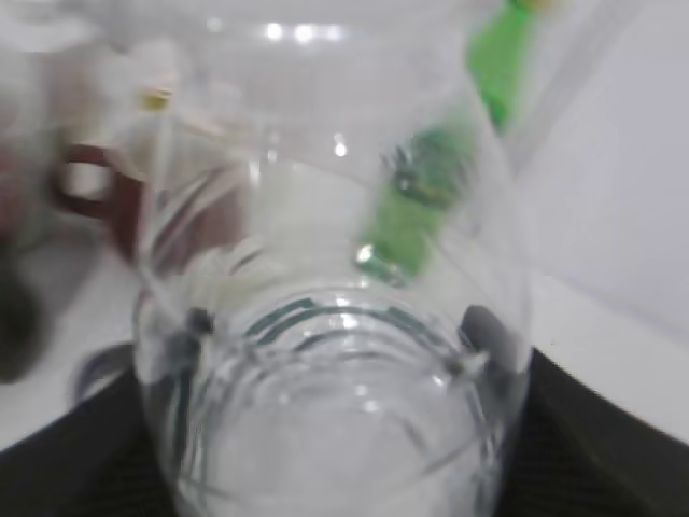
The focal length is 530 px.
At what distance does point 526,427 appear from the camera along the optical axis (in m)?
0.085

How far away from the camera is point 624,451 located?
0.067 meters

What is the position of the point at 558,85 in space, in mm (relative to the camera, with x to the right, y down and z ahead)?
(143, -104, 360)

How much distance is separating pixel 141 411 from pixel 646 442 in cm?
7.0

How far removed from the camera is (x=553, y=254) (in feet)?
1.442

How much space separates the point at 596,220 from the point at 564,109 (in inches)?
3.75

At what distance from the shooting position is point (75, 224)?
1.207 feet

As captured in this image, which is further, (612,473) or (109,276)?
(109,276)

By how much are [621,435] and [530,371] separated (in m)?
0.023

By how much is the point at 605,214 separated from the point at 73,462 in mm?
411

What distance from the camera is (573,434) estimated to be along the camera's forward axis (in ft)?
0.235

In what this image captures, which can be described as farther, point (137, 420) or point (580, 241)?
point (580, 241)

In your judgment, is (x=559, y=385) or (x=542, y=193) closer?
(x=559, y=385)

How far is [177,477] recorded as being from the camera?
92 millimetres

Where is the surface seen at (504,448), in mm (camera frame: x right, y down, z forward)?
(28, 38, 96)

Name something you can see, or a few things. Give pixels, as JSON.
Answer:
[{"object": "ribbed bottle", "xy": [333, 365]}]

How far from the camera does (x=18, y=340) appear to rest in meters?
0.286

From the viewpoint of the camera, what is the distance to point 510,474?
0.301 feet
